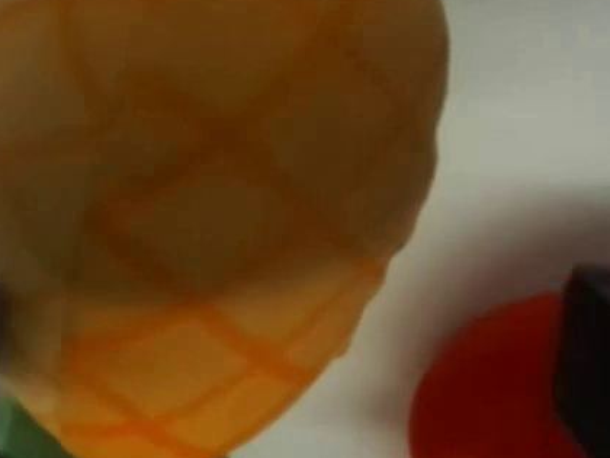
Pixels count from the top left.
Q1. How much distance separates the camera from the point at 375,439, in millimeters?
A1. 270 millimeters

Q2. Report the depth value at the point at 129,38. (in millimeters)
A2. 125 millimeters

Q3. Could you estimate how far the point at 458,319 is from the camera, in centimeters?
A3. 26.0 centimeters

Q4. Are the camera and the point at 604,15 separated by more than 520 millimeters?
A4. no

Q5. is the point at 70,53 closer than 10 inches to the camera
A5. yes

